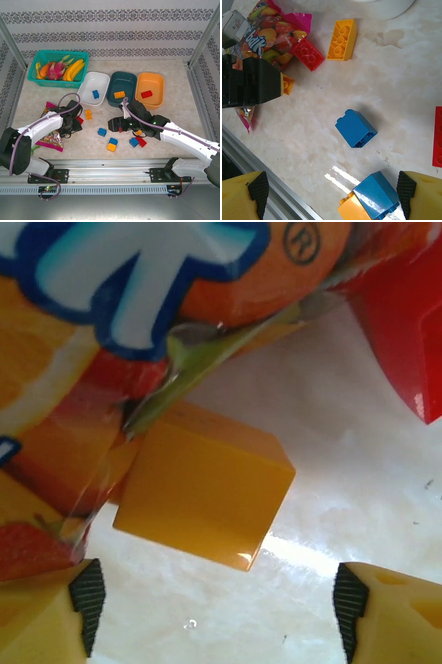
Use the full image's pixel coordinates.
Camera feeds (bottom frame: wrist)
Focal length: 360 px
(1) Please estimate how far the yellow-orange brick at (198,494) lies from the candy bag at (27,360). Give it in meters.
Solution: 0.052 m
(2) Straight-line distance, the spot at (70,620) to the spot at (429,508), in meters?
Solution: 0.120 m
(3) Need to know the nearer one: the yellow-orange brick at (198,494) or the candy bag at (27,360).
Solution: the candy bag
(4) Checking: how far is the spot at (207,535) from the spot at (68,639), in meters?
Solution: 0.039 m
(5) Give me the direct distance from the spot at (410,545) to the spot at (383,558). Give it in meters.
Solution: 0.011 m
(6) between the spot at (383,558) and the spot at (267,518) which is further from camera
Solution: the spot at (383,558)
